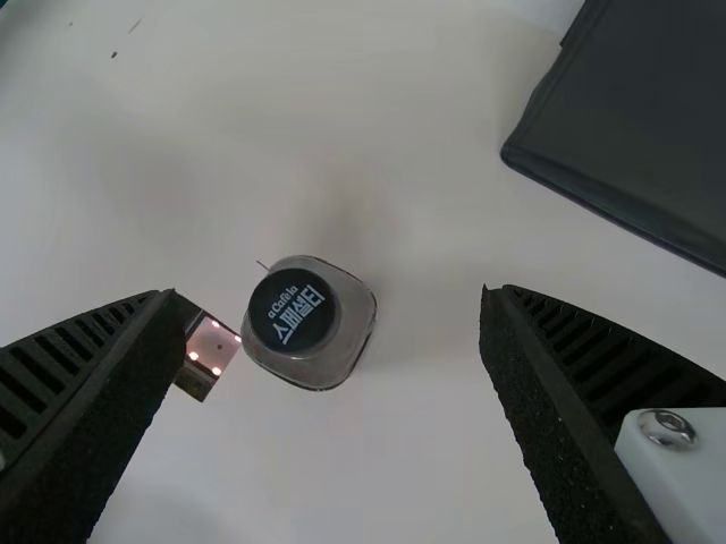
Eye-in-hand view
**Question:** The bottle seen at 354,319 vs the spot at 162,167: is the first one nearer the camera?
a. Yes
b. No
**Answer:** a

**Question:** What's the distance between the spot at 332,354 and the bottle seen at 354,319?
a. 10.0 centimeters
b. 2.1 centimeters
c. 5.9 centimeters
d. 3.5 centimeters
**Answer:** b

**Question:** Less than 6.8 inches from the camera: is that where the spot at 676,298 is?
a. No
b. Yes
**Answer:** a

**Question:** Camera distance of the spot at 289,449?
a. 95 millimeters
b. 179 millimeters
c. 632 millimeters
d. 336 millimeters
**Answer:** d

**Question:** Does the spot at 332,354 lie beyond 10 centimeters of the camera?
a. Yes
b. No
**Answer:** a

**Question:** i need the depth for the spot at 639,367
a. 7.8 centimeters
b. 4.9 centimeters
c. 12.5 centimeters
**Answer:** a

